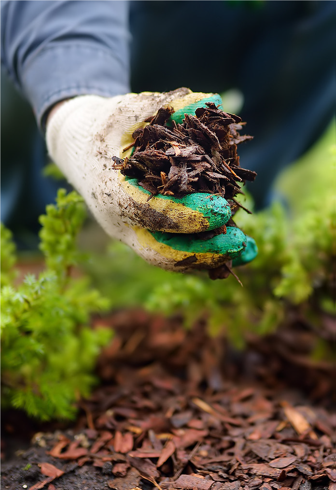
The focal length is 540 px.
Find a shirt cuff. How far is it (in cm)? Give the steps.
Pixel: (72, 76)
Endpoints: (22, 85), (128, 66)
Apparent size = sqrt((128 - 22)^2 + (85 - 66)^2) = 108 px
True size ≈ 9.2 cm
Depth = focal length * true size / apparent size = 540 * 9.2 / 108 = 46.0 cm
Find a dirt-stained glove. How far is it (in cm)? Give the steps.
Pixel: (124, 197)
Endpoints: (66, 101), (216, 266)
Apparent size = sqrt((216 - 66)^2 + (266 - 101)^2) = 223 px
True size ≈ 15.7 cm
Depth = focal length * true size / apparent size = 540 * 15.7 / 223 = 38.0 cm
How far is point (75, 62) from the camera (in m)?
0.464
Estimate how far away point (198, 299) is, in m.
0.562
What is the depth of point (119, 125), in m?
0.385
